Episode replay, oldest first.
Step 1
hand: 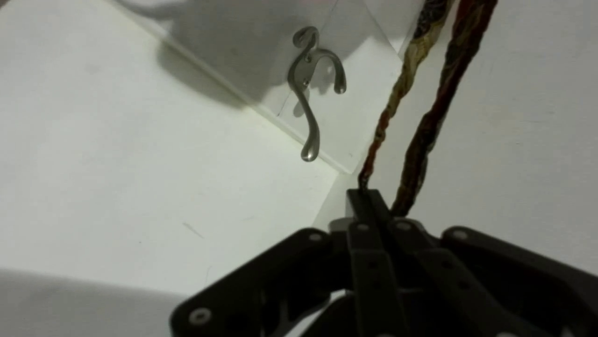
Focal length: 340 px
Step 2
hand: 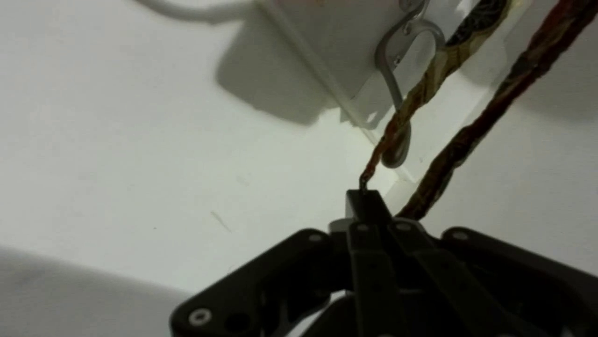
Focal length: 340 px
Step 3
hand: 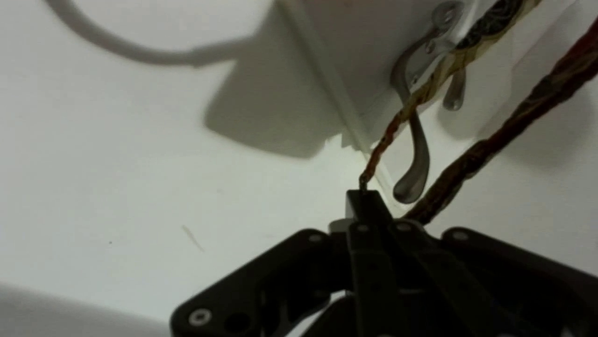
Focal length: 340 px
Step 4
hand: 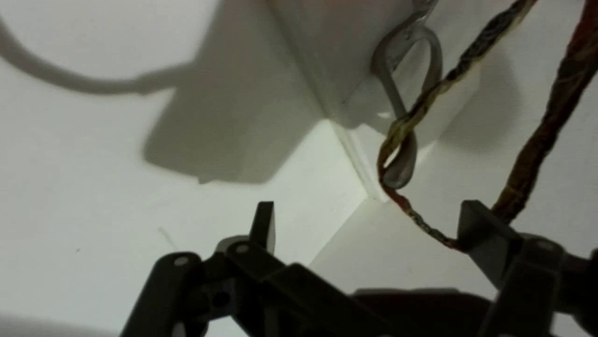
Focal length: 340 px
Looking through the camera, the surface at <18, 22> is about 10 centimeters away.
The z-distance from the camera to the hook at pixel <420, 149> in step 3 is 16 centimeters.
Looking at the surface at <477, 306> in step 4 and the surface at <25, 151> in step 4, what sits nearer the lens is the surface at <477, 306> in step 4.
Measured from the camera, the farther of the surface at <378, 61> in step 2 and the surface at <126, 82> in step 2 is the surface at <378, 61> in step 2.
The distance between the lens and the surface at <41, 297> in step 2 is 18 centimeters.
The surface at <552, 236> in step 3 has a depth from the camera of 23 centimeters.
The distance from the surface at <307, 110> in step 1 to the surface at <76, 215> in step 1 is 17 centimeters.
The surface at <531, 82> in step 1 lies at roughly 29 centimeters from the camera.
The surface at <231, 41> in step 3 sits 15 centimeters from the camera.
